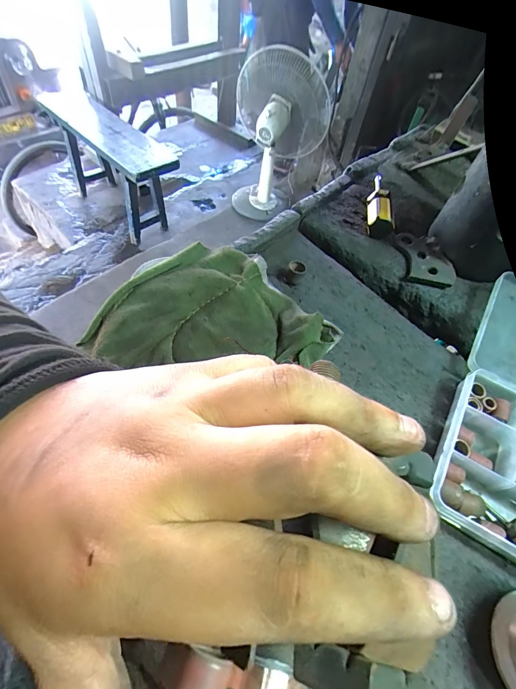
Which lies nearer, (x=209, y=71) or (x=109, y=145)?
(x=109, y=145)

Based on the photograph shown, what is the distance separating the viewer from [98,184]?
2.150 m

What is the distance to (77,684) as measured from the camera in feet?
0.288

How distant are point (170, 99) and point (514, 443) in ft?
8.981

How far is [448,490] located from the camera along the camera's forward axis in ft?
0.608

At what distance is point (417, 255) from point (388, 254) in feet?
0.079

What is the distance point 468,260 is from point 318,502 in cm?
27.5

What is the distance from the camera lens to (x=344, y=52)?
1.533 meters

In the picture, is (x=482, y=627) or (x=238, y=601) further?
(x=482, y=627)

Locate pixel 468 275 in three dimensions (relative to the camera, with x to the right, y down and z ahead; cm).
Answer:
(17.7, -5.8, 28.3)

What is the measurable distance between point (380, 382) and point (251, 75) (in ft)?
7.398

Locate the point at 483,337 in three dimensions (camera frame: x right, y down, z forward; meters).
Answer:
(0.161, -0.005, 0.240)

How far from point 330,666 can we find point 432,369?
0.655ft

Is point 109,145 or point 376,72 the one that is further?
point 109,145

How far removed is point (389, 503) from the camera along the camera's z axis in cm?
7.8

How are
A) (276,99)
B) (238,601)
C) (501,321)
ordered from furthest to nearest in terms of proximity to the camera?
(276,99), (501,321), (238,601)

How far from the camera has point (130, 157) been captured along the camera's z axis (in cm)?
156.8

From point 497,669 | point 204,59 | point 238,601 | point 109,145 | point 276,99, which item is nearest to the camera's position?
point 238,601

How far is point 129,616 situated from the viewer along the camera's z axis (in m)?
0.069

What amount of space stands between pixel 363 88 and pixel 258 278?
156.2cm

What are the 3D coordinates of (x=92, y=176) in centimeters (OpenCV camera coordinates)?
(-101.6, -103.2, 206.7)

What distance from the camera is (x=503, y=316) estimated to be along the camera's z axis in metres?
0.253

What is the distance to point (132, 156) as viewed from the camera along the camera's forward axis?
156.4cm
